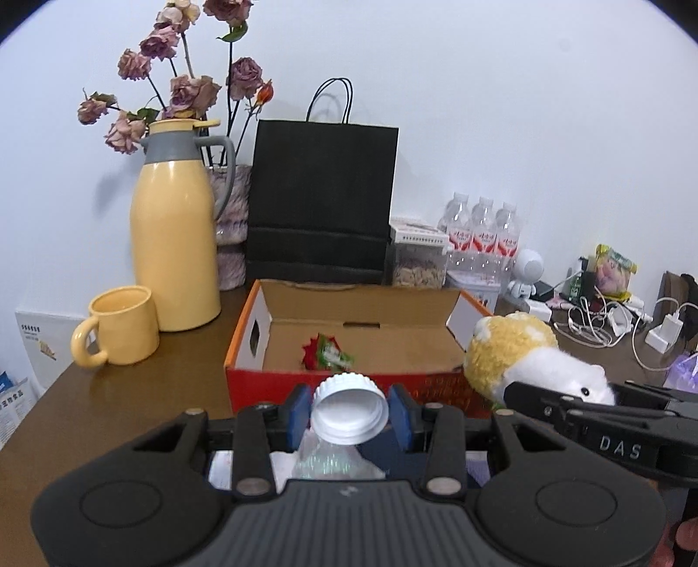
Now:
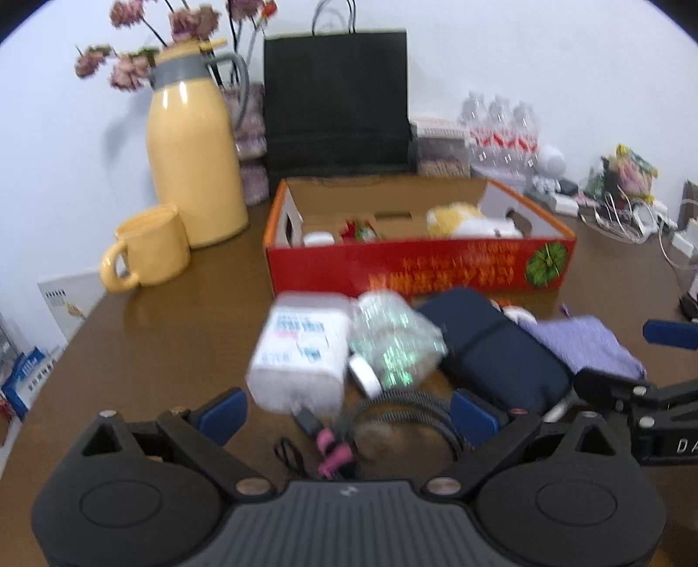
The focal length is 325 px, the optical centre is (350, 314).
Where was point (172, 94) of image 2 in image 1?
[160, 170]
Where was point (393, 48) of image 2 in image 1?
[382, 146]
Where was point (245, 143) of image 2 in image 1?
[227, 228]
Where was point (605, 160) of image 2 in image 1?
[584, 260]
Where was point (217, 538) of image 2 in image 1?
on the gripper
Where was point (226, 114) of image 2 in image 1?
[209, 199]
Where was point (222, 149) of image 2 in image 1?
[201, 236]
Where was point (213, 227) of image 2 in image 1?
[185, 314]
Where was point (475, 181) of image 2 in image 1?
[447, 293]
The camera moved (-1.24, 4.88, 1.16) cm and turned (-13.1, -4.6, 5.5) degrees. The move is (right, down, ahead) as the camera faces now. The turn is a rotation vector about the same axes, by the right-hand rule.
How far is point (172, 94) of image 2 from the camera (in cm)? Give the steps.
Match in image 1: (160, 170)
Lens distortion: too large to triangulate
Depth by eye ≈ 31.5 cm
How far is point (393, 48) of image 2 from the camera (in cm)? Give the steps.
Match in image 1: (382, 146)
Lens distortion: too large to triangulate
Depth by eye ≈ 40.1 cm
